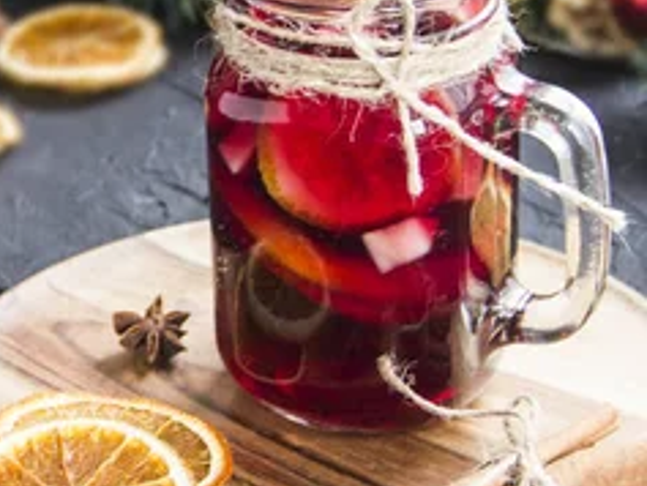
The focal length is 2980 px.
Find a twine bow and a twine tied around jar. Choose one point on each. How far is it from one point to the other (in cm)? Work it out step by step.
Twine bow: pixel (520, 476), depth: about 73.6 cm
Twine tied around jar: pixel (389, 72), depth: about 73.5 cm
Gap across the image: about 10.5 cm
Depth gap = 73.6 - 73.5 = 0.1 cm
Total distance = sqrt(gap across the image^2 + depth gap^2) = sqrt(10.5^2 + 0.1^2) = 10.5 cm
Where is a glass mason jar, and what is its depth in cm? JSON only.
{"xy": [356, 200], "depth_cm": 75.2}
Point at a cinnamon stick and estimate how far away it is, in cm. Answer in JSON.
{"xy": [490, 481], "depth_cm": 73.4}
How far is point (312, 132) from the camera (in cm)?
75.4
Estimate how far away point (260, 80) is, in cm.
76.0
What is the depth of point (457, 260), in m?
0.77
